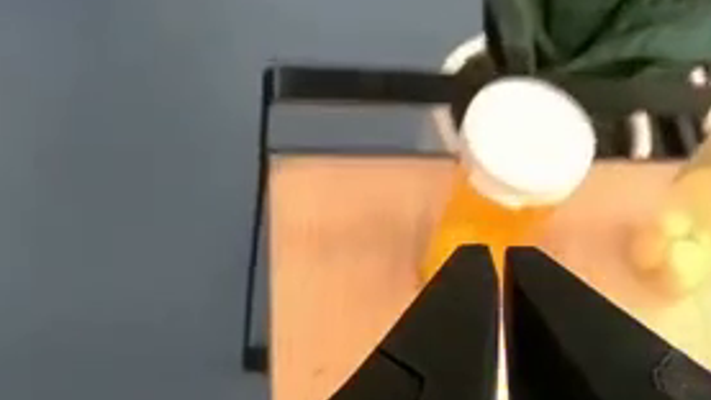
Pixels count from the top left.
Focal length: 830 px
Q1. what is the distance from camera to the point at (206, 6) minus the distance to the point at (607, 55)
(a) 30 centimetres
(b) 46 centimetres
(c) 13 centimetres
(d) 20 centimetres
A1. d

Q2. Which has the larger distance to the camera, the point at (196, 101) or the point at (530, 26)?
(a) the point at (196, 101)
(b) the point at (530, 26)
A2. a

Q3. Please report the distance between the lens and the point at (245, 396).
(a) 13 centimetres
(b) 21 centimetres
(c) 8 centimetres
(d) 35 centimetres
A3. d

Q4. Compute the depth of the point at (204, 14) in camera coordinates.
(a) 30 centimetres
(b) 46 centimetres
(c) 70 centimetres
A4. b

Q5. how about the point at (178, 96), is it farther than 90 centimetres from the camera
(a) Yes
(b) No
A5. b

Q6. The point at (204, 14) is how far from the point at (530, 26)?
(a) 35 centimetres
(b) 17 centimetres
(c) 24 centimetres
A6. c

